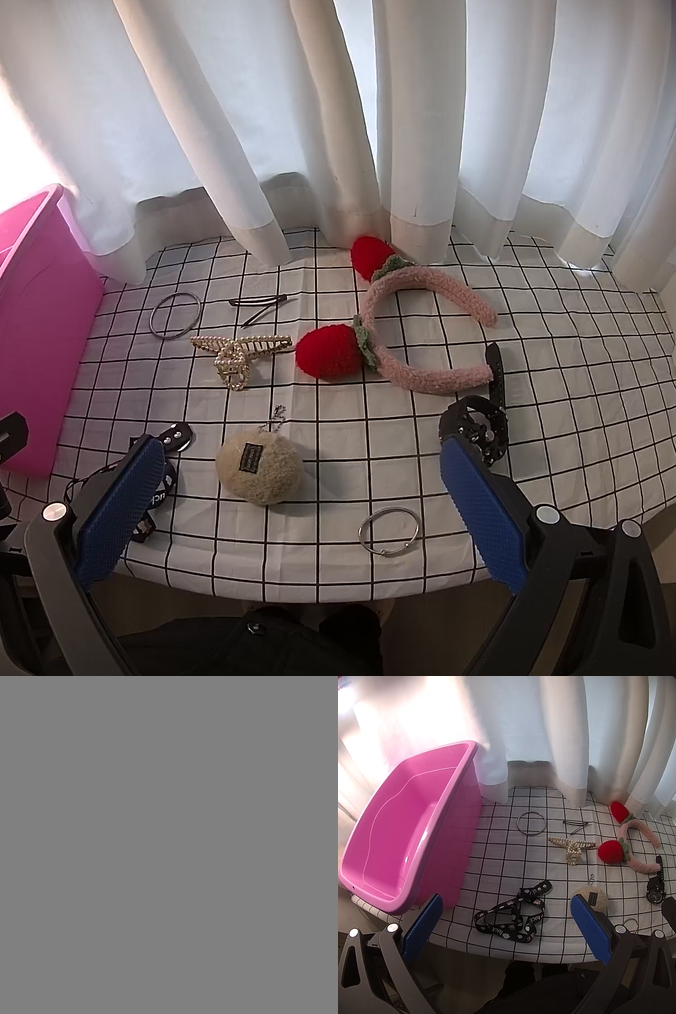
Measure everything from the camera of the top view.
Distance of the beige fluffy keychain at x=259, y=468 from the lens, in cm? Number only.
26.5

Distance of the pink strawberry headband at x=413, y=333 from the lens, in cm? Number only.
37.9

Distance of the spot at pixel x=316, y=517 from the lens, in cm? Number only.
28.0

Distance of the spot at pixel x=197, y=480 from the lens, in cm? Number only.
29.8

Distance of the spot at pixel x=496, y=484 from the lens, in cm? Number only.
8.1

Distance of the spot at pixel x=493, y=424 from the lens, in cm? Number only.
30.2

